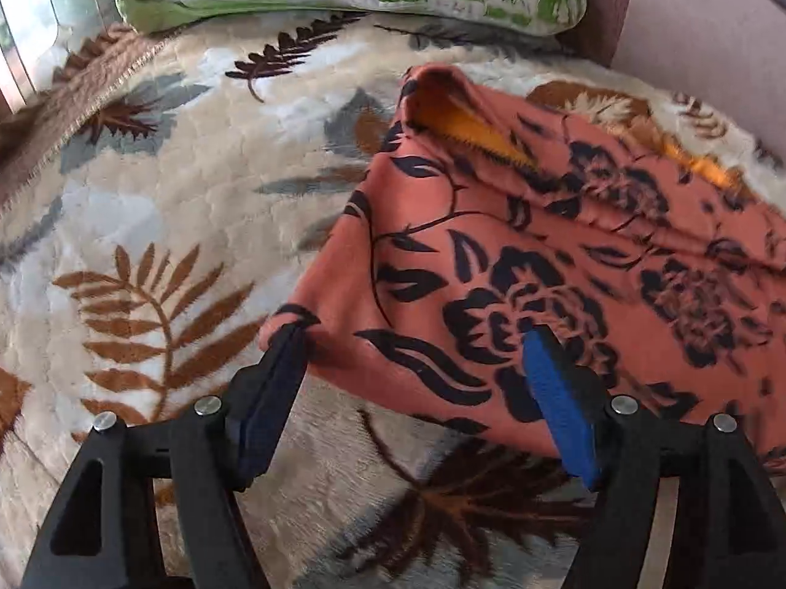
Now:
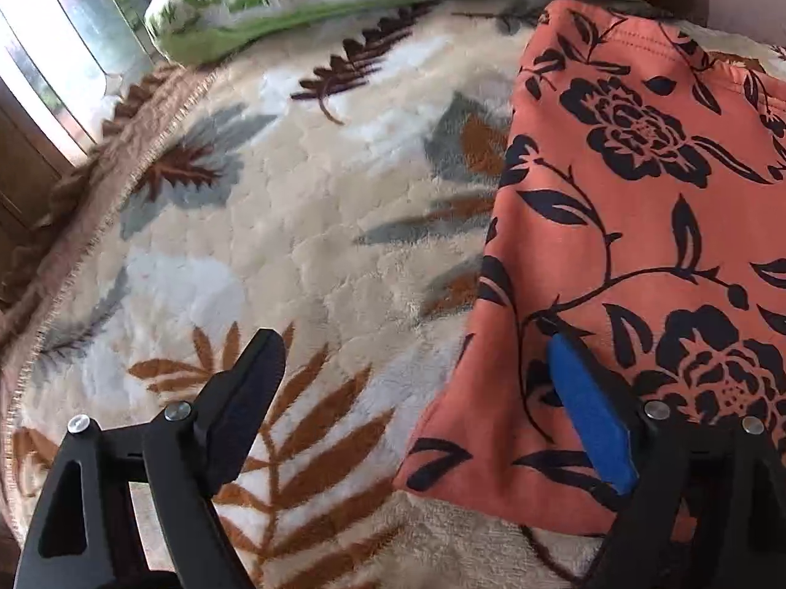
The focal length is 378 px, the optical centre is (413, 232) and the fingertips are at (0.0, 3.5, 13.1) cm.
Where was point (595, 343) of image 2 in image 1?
[438, 258]
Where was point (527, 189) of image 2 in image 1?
[397, 156]
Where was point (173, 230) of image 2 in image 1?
[108, 170]
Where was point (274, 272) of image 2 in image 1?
[189, 208]
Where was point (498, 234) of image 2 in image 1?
[368, 179]
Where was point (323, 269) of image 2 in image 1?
[228, 208]
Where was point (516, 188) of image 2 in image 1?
[388, 155]
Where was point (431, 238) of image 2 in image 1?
[315, 194]
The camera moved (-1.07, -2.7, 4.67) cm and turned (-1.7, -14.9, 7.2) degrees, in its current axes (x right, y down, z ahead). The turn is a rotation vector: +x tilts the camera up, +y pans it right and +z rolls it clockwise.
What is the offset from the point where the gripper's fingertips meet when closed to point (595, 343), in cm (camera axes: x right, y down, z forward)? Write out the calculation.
Match in image 1: (438, 258)
Lens distortion: too large to triangulate
Depth by eye ~ 10.9 cm
Right of the camera ~ 5.9 cm
Down from the camera ~ 3.6 cm
Offset = (right, down, depth) - fingertips = (5.9, 3.6, 10.9) - (0.0, 3.5, 13.1) = (5.9, 0.1, -2.2) cm
Is that point where the fingertips would close? no
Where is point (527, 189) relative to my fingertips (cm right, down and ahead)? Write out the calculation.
Match in image 1: (397, 156)
Lens distortion: too large to triangulate
Depth by eye ~ 14.3 cm
Right of the camera ~ 4.5 cm
Down from the camera ~ -1.7 cm
Offset = (right, down, depth) - fingertips = (4.5, -1.7, 14.3) - (0.0, 3.5, 13.1) = (4.5, -5.2, 1.2) cm
Is that point where the fingertips would close? no
